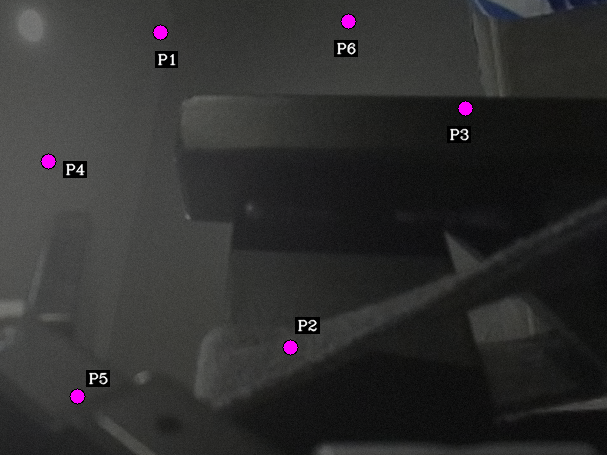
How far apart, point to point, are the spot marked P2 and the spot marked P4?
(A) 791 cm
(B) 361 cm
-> (B)
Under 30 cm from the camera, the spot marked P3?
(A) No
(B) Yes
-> (B)
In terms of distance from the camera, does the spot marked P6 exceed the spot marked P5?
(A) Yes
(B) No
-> (A)
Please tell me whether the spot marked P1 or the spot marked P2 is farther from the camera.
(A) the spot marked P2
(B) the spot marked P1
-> (B)
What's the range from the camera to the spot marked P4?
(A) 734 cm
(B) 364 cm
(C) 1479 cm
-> (B)
